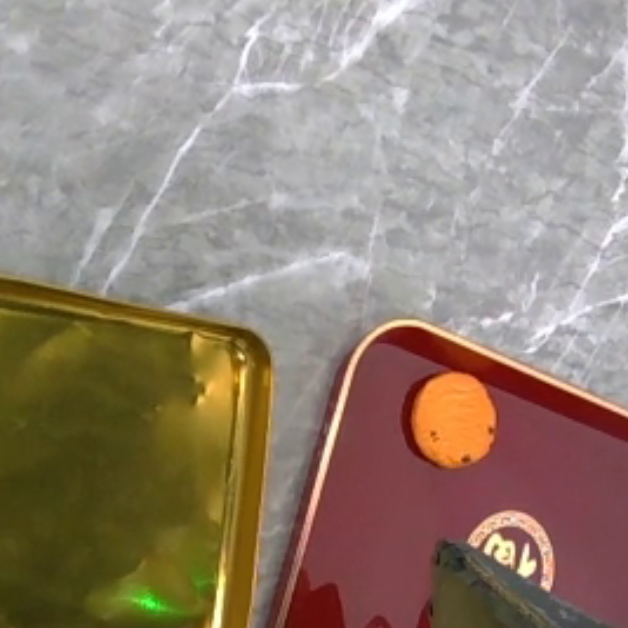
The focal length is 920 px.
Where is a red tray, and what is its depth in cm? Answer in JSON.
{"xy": [610, 509], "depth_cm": 43.9}
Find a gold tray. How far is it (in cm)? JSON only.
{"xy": [71, 438], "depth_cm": 33.1}
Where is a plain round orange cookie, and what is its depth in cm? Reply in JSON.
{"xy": [455, 417], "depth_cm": 39.1}
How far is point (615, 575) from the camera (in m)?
0.443
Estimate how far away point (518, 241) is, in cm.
41.3
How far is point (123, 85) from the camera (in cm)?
33.4
